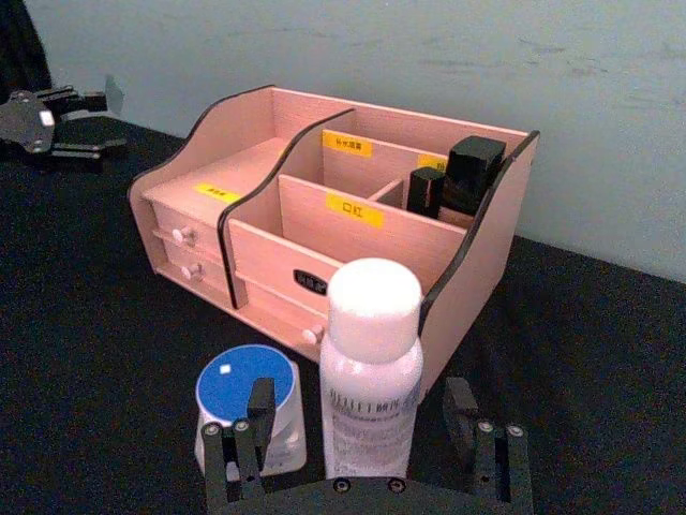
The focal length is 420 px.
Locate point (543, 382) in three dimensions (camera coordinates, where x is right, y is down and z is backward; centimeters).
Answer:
(14.4, 8.8, -29.7)

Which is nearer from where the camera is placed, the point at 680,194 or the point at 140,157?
the point at 680,194

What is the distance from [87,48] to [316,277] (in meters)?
0.772

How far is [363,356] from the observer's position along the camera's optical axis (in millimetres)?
158

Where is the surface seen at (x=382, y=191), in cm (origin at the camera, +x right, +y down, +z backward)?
(3.2, -5.1, -32.3)

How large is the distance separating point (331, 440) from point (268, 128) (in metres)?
0.359

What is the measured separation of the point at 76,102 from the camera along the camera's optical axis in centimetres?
40.6

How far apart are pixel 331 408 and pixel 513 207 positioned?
0.761ft

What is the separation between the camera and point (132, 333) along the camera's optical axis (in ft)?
1.117

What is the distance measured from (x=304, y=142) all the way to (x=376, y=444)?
25.0 centimetres

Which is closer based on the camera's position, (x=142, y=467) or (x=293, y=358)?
(x=142, y=467)

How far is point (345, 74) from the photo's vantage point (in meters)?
0.496

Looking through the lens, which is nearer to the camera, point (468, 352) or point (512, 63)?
point (468, 352)

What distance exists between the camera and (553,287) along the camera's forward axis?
1.261 feet

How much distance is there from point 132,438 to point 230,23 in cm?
51.4

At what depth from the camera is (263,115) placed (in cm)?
45.0

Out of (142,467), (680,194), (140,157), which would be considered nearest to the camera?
(142,467)

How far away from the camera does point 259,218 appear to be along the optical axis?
337 millimetres

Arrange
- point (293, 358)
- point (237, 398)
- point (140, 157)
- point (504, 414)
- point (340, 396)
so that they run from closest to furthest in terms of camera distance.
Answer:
point (340, 396)
point (237, 398)
point (504, 414)
point (293, 358)
point (140, 157)

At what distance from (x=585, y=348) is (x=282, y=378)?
9.36 inches

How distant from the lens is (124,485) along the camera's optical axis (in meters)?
0.241

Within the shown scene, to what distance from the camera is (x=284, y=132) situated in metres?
0.466

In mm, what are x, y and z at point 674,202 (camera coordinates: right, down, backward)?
(298, -49, -372)
